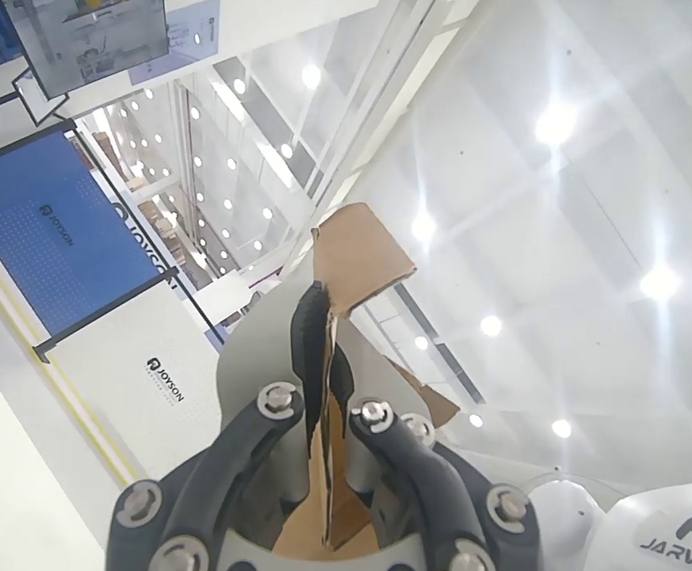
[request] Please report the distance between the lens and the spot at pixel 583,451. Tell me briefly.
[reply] I'd say 5.34 meters.
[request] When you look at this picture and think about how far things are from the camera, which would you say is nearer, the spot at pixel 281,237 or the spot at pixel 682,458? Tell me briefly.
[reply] The spot at pixel 682,458.
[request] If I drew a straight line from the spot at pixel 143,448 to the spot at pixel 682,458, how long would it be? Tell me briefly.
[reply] Around 5.88 meters.
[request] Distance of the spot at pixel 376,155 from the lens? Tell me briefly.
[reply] It's about 5.75 meters away.
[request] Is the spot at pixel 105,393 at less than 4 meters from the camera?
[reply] Yes.
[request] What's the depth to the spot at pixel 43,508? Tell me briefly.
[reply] Its depth is about 0.45 meters.
